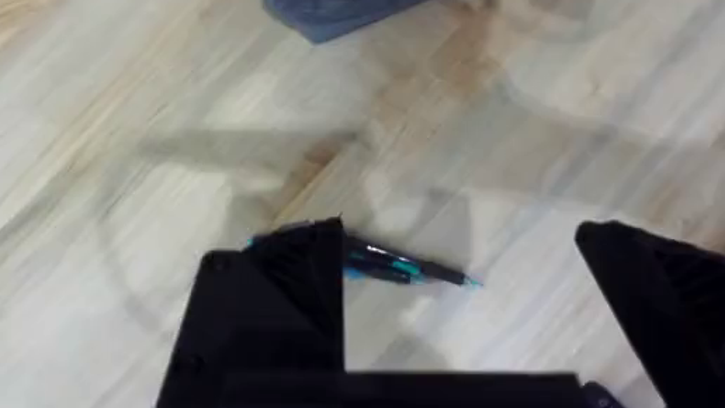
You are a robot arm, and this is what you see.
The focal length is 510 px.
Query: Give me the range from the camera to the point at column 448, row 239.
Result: Roughly 16.6 in.
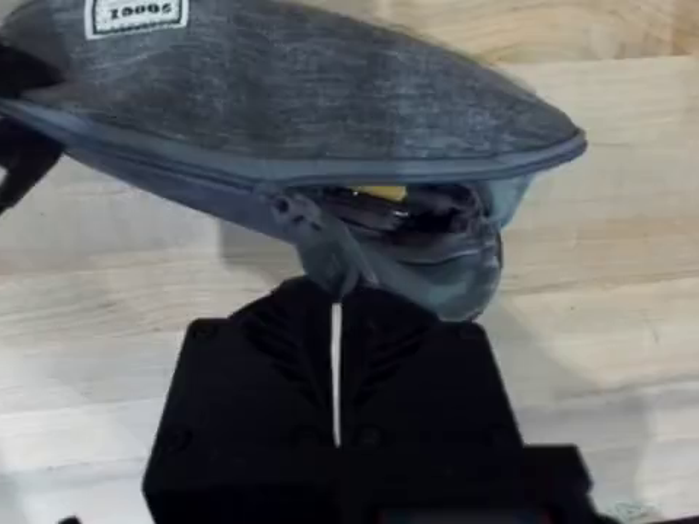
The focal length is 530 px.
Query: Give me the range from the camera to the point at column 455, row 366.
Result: Roughly 5.1 in.
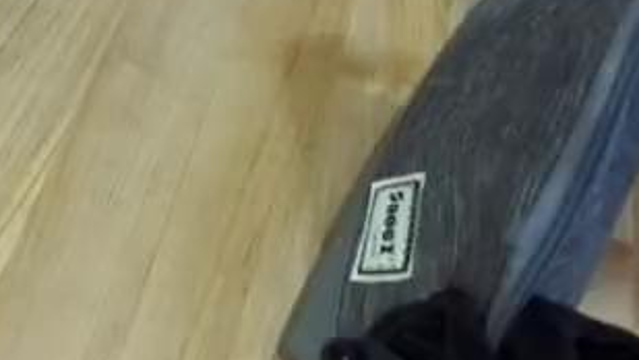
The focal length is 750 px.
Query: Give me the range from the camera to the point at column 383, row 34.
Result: Roughly 13.5 in.
